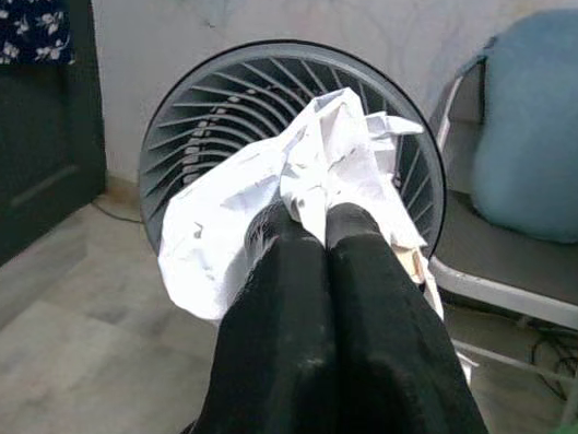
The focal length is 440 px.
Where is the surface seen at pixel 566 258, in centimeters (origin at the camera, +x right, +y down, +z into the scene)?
(52.0, 7.8, 84.8)

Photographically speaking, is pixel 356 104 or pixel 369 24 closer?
pixel 356 104

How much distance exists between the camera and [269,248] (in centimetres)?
7.6

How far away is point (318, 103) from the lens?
0.11 meters

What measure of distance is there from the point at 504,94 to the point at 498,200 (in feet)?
0.69

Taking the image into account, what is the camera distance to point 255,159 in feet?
0.37

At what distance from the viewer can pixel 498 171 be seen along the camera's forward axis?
89.1 centimetres

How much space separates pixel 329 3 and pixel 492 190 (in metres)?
0.54

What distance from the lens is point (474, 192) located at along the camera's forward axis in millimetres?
935

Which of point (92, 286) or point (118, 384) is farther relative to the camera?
point (92, 286)

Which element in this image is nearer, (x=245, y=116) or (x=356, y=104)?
(x=356, y=104)

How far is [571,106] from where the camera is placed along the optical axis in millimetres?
837

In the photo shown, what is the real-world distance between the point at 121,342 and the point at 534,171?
93.4 cm

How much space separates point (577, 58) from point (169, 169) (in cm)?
82.3

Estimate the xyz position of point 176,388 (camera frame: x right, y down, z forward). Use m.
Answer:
(-0.233, 0.355, 0.927)

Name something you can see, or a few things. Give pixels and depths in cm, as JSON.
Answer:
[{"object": "crumpled paper", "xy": [291, 188], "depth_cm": 9.0}]

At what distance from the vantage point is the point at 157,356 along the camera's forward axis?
3.207 feet

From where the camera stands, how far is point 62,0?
938 millimetres
